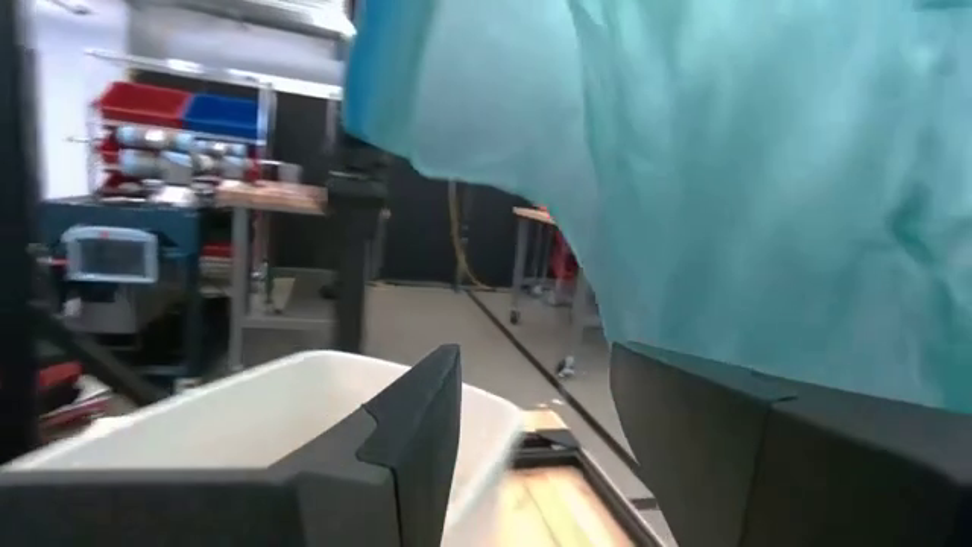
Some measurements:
Input: How far forward of the tool tip is the bin located at <260, 411>, along the tool axis?
Output: 18.3 cm
Input: How much up or down, in tool terms, separates the jaws' aim from the bin located at <260, 411>?
Output: 14.7 cm down
Input: To center the gripper on the bin located at <260, 411>, go left or right?
Output: left
